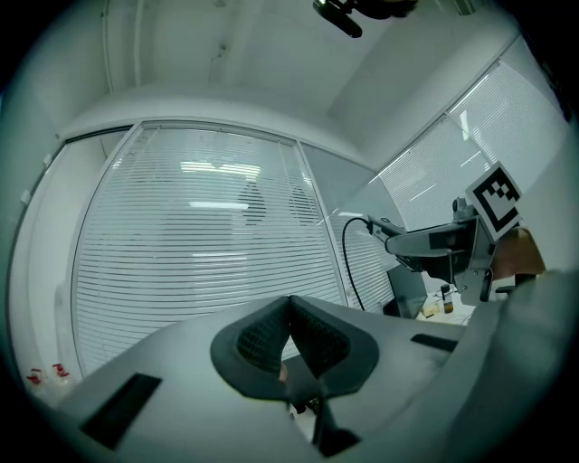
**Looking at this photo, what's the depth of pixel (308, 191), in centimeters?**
~91.0 centimeters

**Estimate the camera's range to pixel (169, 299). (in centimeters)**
~37.7 centimeters

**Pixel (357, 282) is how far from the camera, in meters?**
~0.732 meters

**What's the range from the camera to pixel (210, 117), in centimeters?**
~80.9 centimeters

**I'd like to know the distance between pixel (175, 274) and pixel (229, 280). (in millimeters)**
~216 millimeters

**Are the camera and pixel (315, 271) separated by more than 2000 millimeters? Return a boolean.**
false

